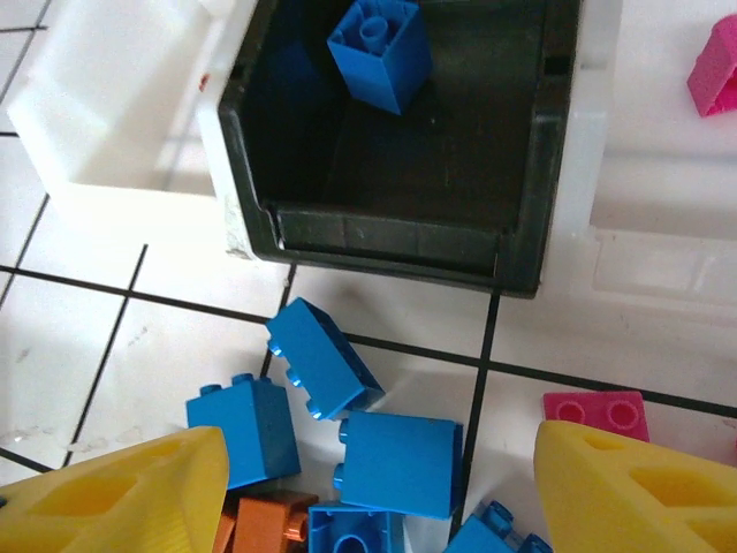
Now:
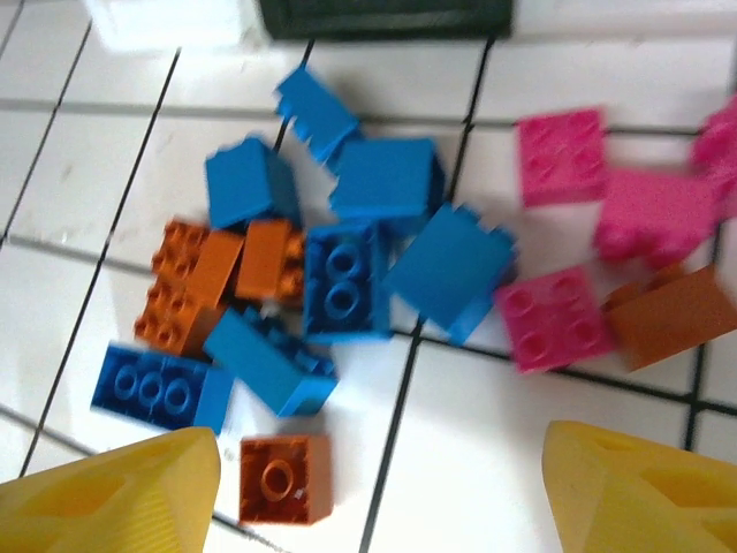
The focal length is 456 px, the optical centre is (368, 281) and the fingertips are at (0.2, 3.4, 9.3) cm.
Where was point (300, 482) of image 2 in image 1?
out of view
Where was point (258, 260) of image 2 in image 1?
[254, 547]
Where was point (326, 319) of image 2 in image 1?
out of view
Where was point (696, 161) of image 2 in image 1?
out of view
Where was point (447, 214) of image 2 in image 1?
[476, 525]
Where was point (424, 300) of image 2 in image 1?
out of view
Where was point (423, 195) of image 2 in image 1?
[448, 497]
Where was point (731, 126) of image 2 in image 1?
out of view
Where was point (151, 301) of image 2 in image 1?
out of view
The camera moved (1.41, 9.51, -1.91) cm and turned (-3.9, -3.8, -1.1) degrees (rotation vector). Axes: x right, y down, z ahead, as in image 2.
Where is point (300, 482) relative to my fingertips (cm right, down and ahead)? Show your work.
Same point in image 1: out of view, so can't triangulate
Depth ≈ 17.5 cm
Right of the camera = (x - centre x) × depth / focal length = (300 - 368) × 17.5 / 456 = -2.6 cm
Down from the camera = (y - centre y) × depth / focal length = (482 - 281) × 17.5 / 456 = 7.7 cm
From the fingertips = (right, down, depth) - fingertips = (-2.6, 7.7, 17.5) - (0.2, 3.4, 9.3) = (-2.8, 4.3, 8.2) cm
Between the fingers? no
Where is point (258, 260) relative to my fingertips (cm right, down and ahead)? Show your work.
Same point in image 1: (254, 547)
Lens distortion: small
Corrected for the turn = (254, 547) rotated by (3.9, 3.8, 1.1) degrees = (285, 502)
Parallax in y = 502 - 260 = 242 px
Pixels from centre = 502 - 281 = 221 px
Depth = (focal length × move down - pixels from centre × move ahead) / parallax = (456 × 9.51 - 221 × (-1.91)) / 242 = (4336.56 - (-422.11)) / 242 = 4758.67 / 242 = 19.7 cm
Right of the camera = (x - centre x) × depth / focal length = (258 - 368) × 19.7 / 456 = -4.8 cm
Down from the camera = (y - centre y) × depth / focal length = (260 - 281) × 19.7 / 456 = -0.9 cm
From the fingertips = (right, down, depth) - fingertips = (-4.8, -0.9, 19.7) - (0.2, 3.4, 9.3) = (-5.0, -4.3, 10.4) cm
Between the fingers? no
